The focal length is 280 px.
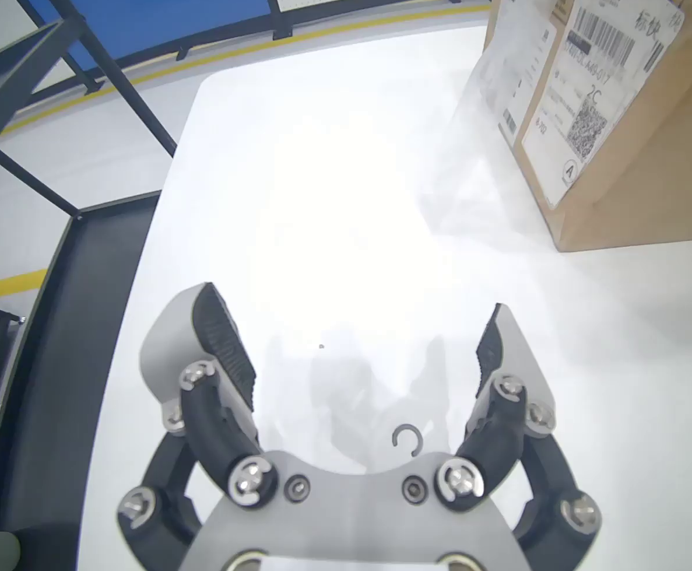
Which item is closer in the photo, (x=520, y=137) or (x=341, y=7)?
(x=520, y=137)

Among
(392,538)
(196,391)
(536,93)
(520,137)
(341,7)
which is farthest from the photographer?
(341,7)

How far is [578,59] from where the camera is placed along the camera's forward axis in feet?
0.49

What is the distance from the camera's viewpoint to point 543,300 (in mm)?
188

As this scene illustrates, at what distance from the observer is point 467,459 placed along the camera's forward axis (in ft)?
0.20

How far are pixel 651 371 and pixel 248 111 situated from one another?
18.08 inches

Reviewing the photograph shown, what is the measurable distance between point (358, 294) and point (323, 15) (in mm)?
2366

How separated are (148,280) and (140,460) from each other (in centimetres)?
14.6

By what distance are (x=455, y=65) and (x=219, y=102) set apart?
0.30 m

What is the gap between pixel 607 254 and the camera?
19.3 cm

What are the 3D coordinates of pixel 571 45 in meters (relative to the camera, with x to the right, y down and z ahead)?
(0.136, -0.147, 0.152)

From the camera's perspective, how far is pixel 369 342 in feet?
0.64

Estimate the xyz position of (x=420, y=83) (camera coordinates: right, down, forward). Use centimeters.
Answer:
(8.7, -23.7, 32.1)

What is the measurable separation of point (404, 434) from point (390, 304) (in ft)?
0.29

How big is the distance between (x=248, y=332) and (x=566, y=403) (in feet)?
0.72

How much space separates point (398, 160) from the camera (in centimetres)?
27.1

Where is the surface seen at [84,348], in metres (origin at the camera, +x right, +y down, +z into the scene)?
(-0.480, 0.115, 0.496)

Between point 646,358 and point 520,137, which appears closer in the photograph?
point 646,358

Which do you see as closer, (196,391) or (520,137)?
(196,391)

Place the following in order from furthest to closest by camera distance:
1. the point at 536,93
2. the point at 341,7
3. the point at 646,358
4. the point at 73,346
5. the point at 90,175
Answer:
the point at 341,7, the point at 90,175, the point at 73,346, the point at 536,93, the point at 646,358

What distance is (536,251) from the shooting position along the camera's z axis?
20.5 cm

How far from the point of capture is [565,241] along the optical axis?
0.631ft

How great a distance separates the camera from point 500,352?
9.8 cm
